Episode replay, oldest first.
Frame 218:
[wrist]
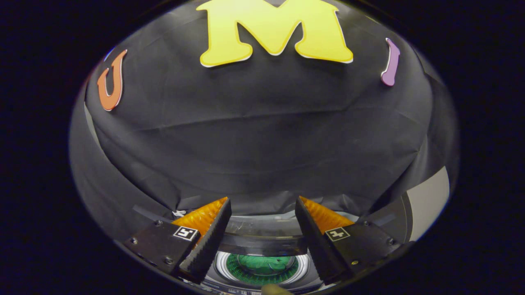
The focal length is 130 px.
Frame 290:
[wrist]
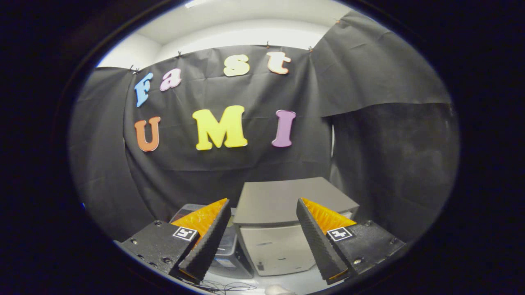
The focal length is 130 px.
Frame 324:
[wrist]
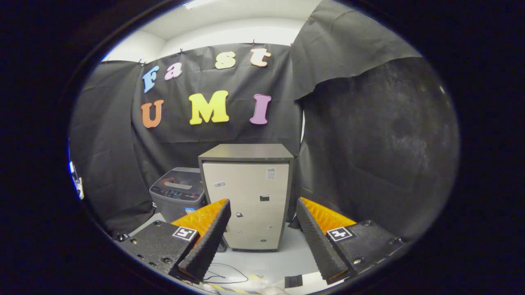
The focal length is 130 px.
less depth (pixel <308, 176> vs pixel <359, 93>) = pixel <359, 93>
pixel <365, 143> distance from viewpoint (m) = 0.322
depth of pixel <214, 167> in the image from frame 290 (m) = 0.448
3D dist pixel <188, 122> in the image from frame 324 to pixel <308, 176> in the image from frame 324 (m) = 0.638
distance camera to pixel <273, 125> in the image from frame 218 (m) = 0.342
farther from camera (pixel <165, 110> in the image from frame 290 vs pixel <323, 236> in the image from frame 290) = pixel <165, 110> in the image from frame 290
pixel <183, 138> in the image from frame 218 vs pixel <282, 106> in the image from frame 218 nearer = pixel <282, 106> in the image from frame 218
